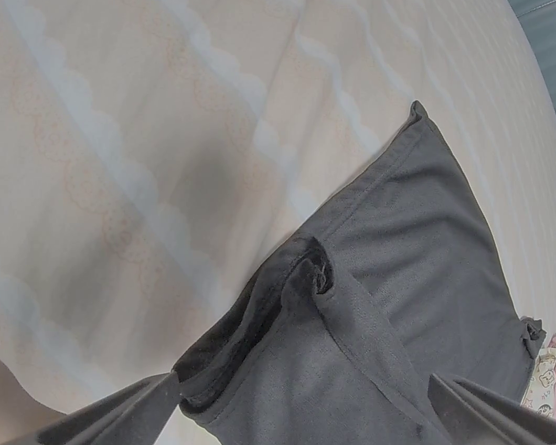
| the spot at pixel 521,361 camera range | 338 mm |
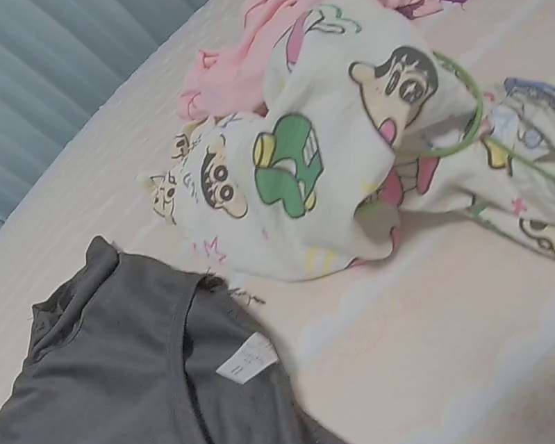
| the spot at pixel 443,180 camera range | 168 mm |
